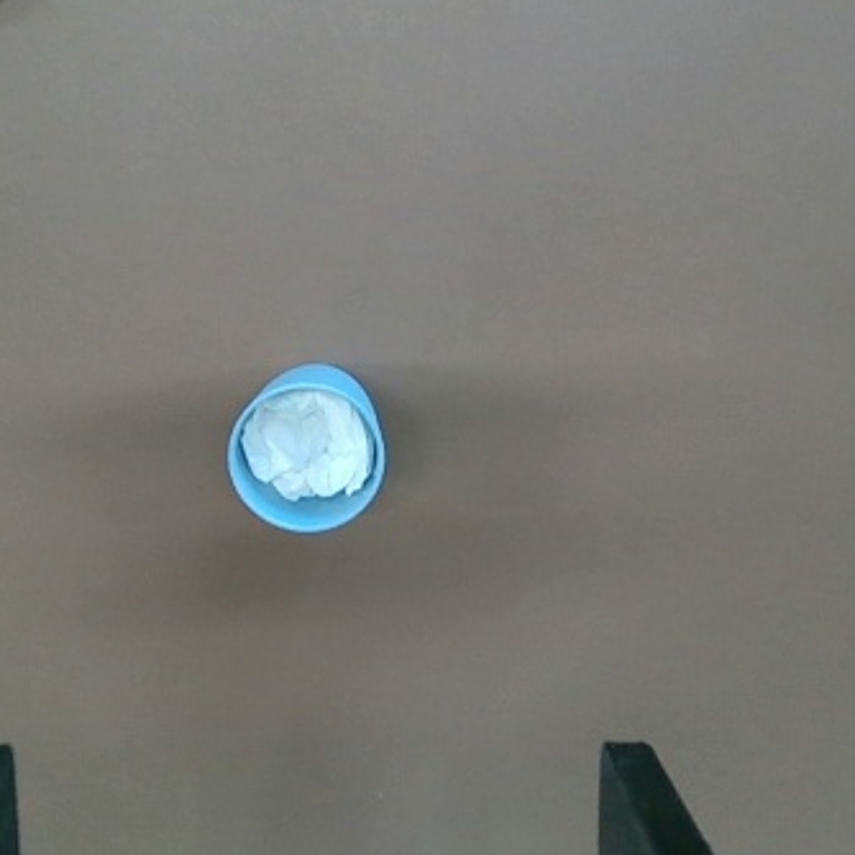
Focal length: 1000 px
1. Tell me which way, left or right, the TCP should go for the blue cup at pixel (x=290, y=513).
I'd say left.
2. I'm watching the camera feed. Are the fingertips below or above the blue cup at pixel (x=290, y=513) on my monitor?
In the frame, the fingertips are below the blue cup at pixel (x=290, y=513).
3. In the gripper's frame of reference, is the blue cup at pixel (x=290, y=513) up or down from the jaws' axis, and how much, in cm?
The gripper should go 3.3 centimetres down.
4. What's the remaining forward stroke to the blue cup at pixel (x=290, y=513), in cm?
35.3 centimetres forward.
